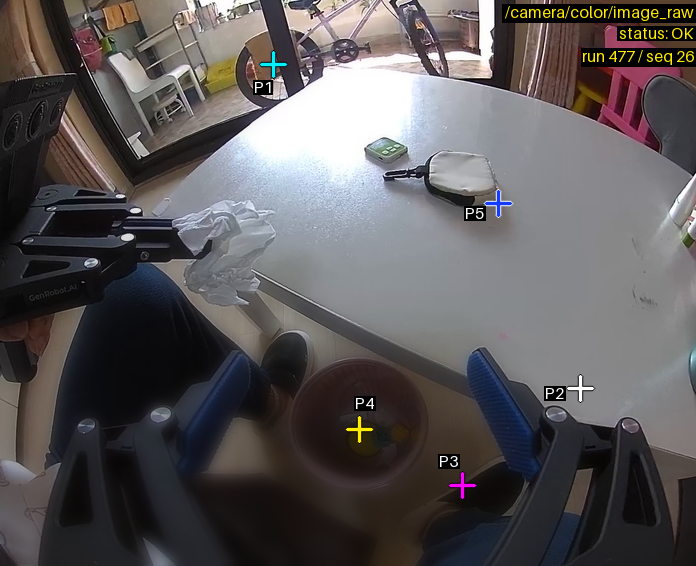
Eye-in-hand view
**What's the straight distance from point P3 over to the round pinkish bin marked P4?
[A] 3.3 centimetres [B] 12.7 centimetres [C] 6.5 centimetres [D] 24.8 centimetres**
D

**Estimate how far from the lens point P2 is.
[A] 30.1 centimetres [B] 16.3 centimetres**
B

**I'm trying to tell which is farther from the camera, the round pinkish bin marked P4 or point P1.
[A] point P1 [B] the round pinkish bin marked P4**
A

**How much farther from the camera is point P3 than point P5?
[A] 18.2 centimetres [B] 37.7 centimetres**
A

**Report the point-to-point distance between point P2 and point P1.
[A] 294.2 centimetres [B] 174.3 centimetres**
B

